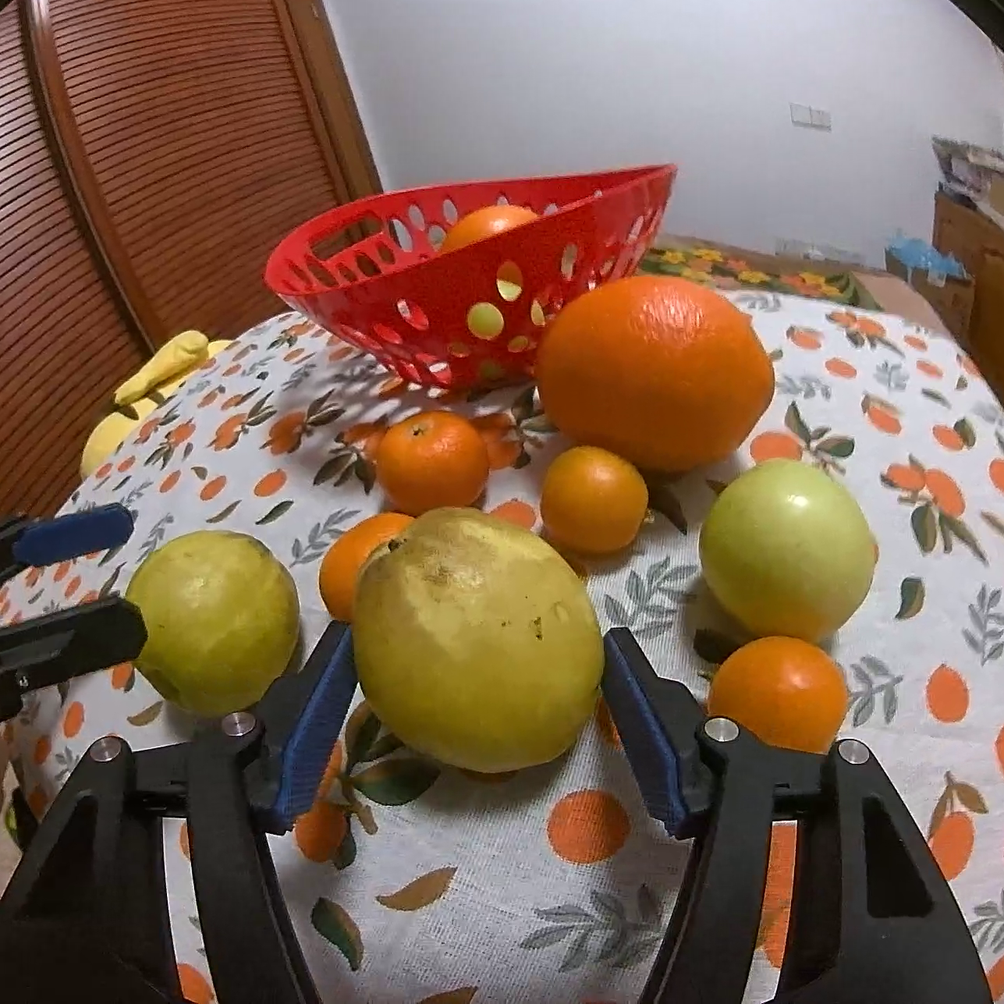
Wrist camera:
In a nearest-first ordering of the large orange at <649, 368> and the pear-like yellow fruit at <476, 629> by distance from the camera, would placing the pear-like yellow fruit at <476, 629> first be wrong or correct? correct
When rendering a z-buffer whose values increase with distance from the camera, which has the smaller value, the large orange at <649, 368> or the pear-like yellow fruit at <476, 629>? the pear-like yellow fruit
